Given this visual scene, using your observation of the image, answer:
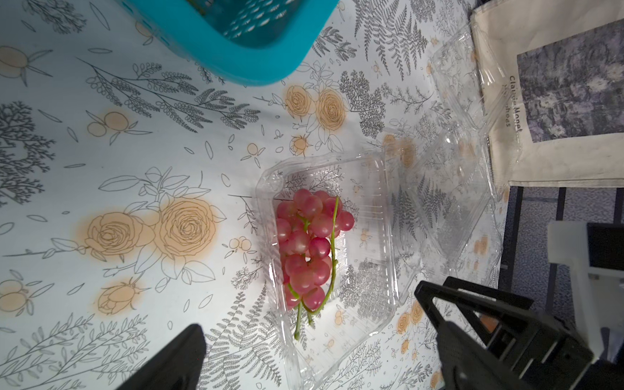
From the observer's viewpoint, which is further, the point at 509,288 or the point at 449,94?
the point at 509,288

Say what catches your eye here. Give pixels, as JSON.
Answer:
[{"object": "clear container", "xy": [345, 292]}]

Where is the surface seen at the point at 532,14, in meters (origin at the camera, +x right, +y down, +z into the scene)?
(0.360, -0.275, 0.383)

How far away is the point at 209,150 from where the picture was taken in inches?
7.41

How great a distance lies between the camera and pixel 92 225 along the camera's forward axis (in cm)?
15.1

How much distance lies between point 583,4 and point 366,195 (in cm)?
41.1

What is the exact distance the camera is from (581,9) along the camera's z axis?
0.338 m

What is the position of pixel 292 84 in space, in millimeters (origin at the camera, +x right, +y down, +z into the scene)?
(-18, -97, 227)

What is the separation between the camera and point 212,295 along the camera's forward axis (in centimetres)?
19.5

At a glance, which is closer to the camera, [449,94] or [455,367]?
[455,367]

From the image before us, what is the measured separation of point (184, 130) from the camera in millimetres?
178

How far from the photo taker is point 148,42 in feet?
0.533

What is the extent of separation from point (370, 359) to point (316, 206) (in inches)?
9.17

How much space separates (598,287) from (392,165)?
211 mm

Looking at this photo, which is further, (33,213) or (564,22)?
(564,22)

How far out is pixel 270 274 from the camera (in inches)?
8.87

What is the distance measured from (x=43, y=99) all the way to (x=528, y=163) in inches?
27.45

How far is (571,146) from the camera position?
16.82 inches
